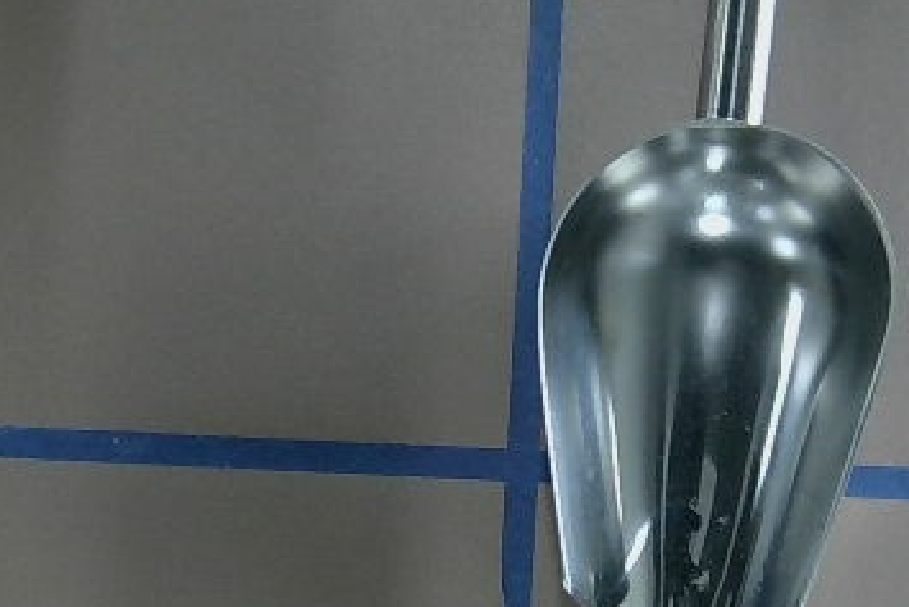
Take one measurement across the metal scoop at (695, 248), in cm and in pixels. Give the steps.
True size ≈ 9.1 cm
Endpoints: (551, 248), (887, 248)
Size in pixels = 887 - 551 = 336 px
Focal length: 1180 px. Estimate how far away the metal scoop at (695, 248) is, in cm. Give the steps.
Distance from the camera = focal length · true size / size in pixels = 1180 · 9.1 / 336 = 32.0 cm
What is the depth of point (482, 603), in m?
0.364
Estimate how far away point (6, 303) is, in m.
0.371
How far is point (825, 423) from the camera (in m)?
0.334
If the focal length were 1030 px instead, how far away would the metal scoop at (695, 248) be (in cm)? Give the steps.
Distance from the camera = focal length · true size / size in pixels = 1030 · 9.1 / 336 = 27.9 cm
